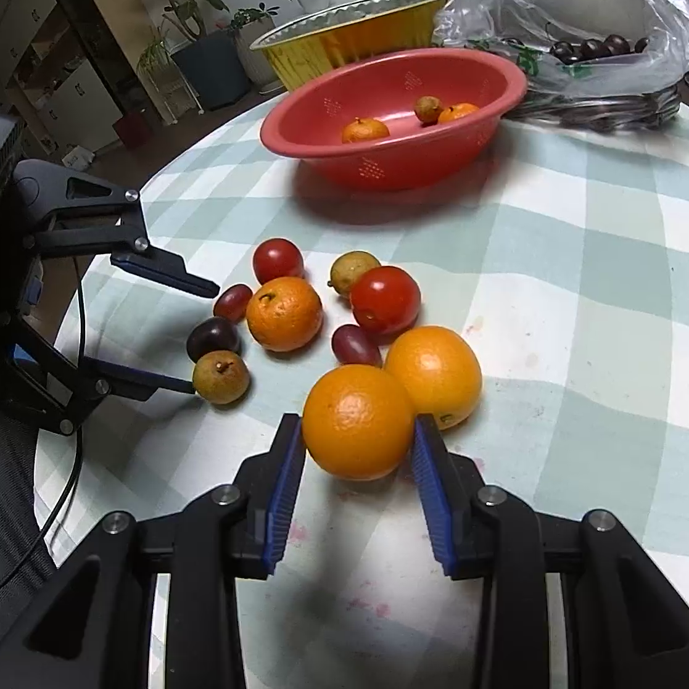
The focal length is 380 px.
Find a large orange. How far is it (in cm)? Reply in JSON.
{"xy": [359, 422], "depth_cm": 10.6}
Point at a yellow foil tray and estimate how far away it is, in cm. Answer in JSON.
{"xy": [356, 40], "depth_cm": 27.8}
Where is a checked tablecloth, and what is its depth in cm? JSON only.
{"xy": [633, 284], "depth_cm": 15.6}
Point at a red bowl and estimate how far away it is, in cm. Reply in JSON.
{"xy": [498, 105], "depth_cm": 17.8}
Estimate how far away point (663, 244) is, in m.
0.162
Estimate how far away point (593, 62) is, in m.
0.170
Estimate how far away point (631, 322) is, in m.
0.146
